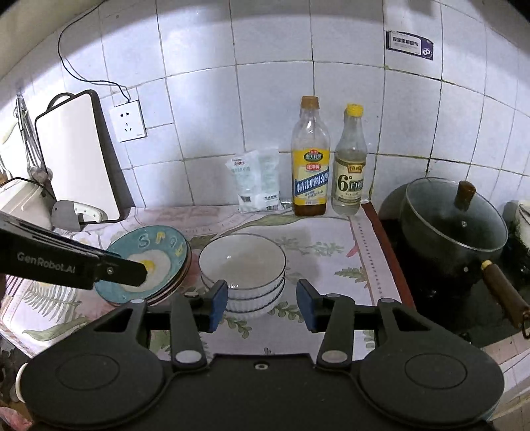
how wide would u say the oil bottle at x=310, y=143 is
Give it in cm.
7.4
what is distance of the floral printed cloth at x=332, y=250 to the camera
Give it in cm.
45.9
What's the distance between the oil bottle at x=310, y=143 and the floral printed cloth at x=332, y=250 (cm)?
21.0
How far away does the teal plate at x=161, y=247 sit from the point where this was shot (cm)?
46.4
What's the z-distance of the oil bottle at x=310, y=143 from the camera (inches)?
17.4
